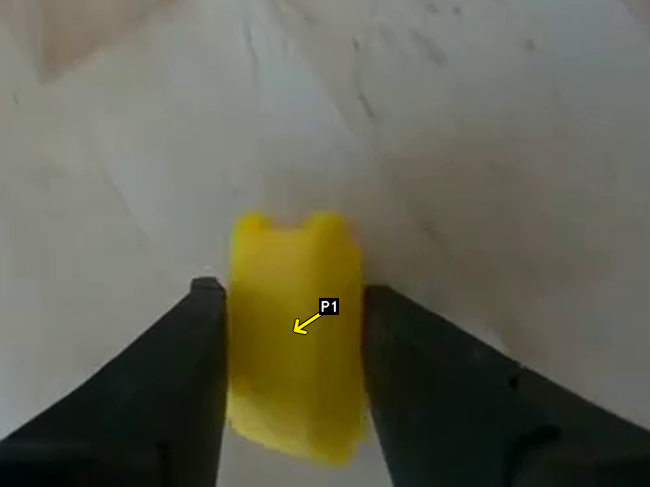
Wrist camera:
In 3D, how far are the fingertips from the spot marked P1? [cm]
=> 1.3 cm.
